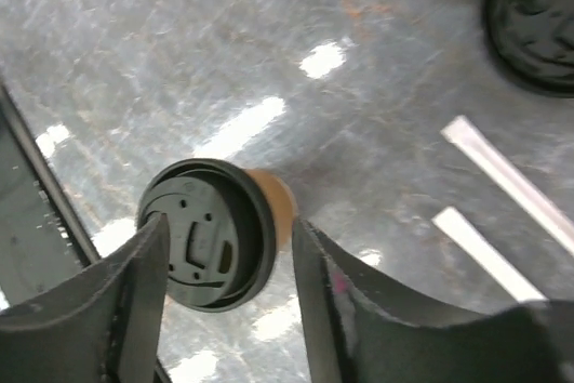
Moving forward 0.2 metres along where it's aimed, does the hand stay short of the loose lid near (541, 7)? Write 1 for yes and 0 for no.
Answer:
0
Can you confirm the loose lid near (541, 7) lies to the right of the end effector? Write 1 for yes and 0 for no.
Answer:
1
